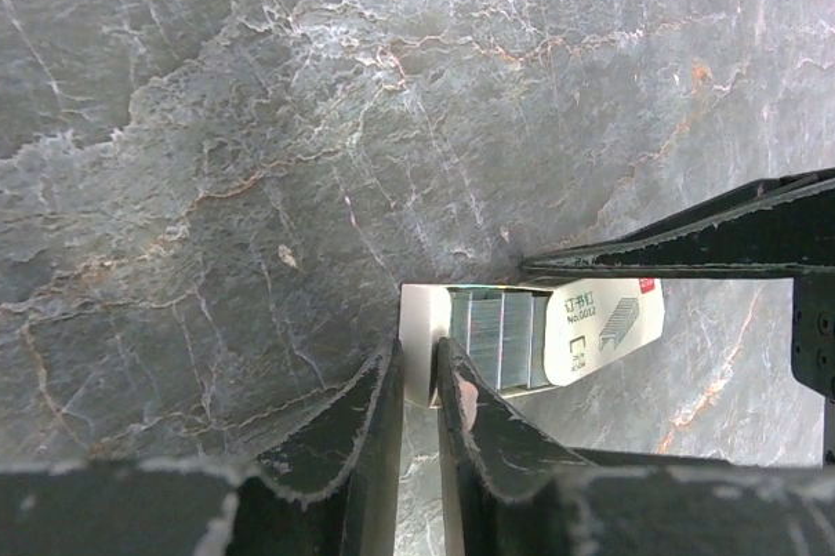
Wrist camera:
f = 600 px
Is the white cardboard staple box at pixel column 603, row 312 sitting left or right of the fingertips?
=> right
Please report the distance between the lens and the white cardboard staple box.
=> 18.6 cm
